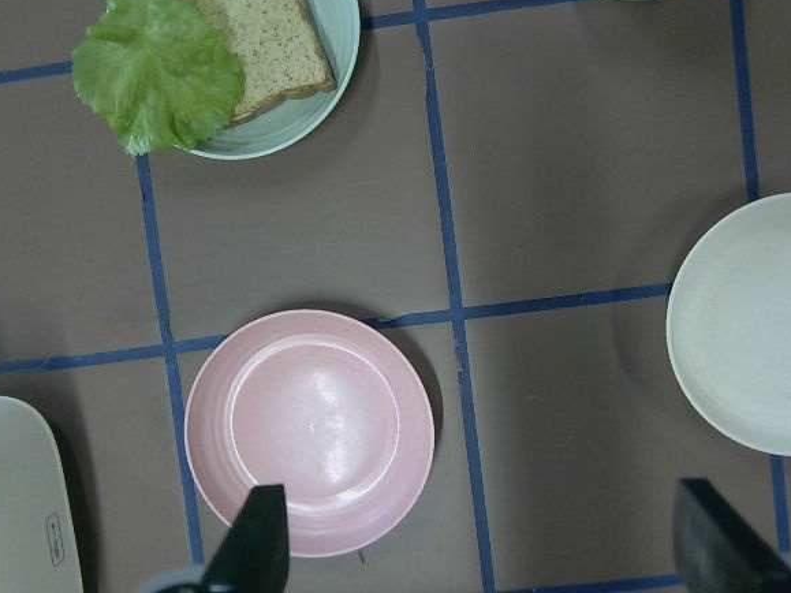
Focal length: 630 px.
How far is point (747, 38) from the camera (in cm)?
49.4
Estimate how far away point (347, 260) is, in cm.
52.0
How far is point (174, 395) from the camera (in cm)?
53.4
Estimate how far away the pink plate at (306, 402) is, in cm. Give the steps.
Actual span ≈ 20.2 cm
Edge pixels: (196, 377), (424, 484)
Span in the image = sqrt((424 - 196)^2 + (484 - 377)^2) = 252 px
Depth = focal length * actual span / span in the image = 630 * 20.2 / 252 = 50.5 cm
